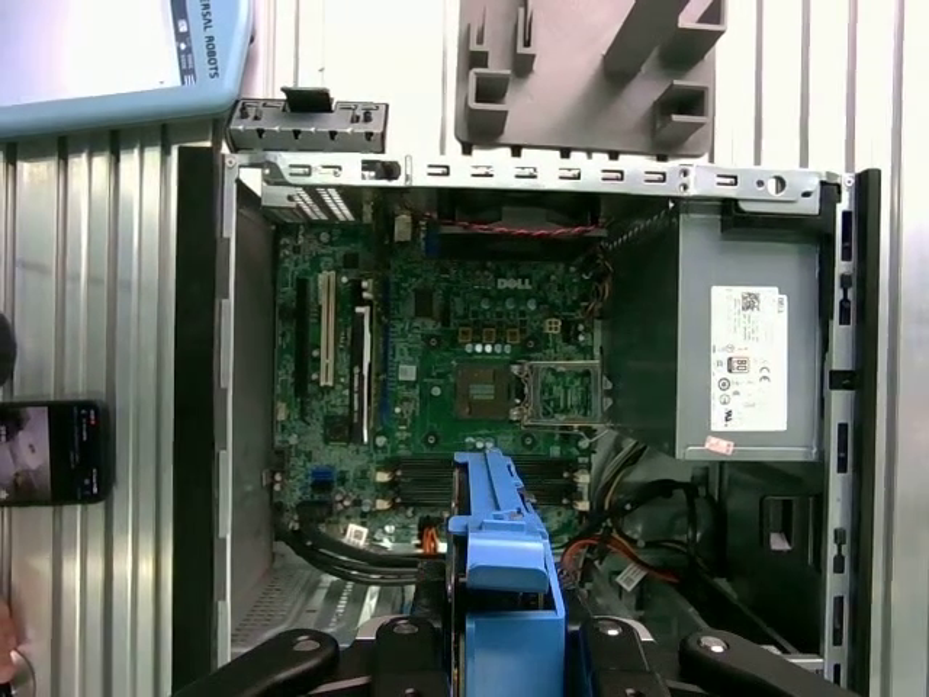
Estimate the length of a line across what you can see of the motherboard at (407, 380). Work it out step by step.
Physical size ≈ 24.7 cm
Opposite edges: (276, 378), (603, 383)
Apparent size = sqrt((603 - 276)^2 + (383 - 378)^2) = 327 px
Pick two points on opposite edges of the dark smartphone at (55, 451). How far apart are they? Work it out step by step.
Physical size ≈ 7.9 cm
Opposite edges: (55, 401), (55, 504)
Apparent size = 504 - 401 = 103 px
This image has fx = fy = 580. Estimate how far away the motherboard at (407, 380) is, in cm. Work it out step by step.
Depth = focal length * physical size / apparent size = 580 * 24.7 / 327 = 43.8 cm
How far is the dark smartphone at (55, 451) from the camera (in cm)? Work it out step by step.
Depth = focal length * physical size / apparent size = 580 * 7.9 / 103 = 44.5 cm
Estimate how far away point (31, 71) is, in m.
0.421
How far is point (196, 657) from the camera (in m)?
0.282
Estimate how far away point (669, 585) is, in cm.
40.8
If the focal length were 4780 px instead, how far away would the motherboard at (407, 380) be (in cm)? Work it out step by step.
Depth = focal length * physical size / apparent size = 4780 * 24.7 / 327 = 361.1 cm
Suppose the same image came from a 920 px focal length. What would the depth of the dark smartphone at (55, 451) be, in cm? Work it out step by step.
Depth = focal length * physical size / apparent size = 920 * 7.9 / 103 = 70.6 cm
